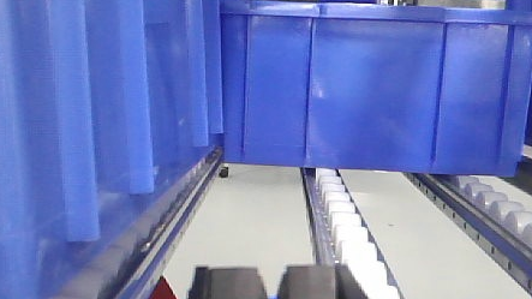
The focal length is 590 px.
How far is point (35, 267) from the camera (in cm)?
21.4
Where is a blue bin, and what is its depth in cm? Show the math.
Location: (417, 89)
Endpoints: (379, 169), (387, 7)
Span in the image = √((387 - 379)² + (169 - 7)²) = 162 px
Physical span ≈ 16.8 cm
Depth = focal length · physical span / span in the image = 590 · 16.8 / 162 = 61.2 cm
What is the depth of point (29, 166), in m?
0.21
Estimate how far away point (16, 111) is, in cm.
20.2
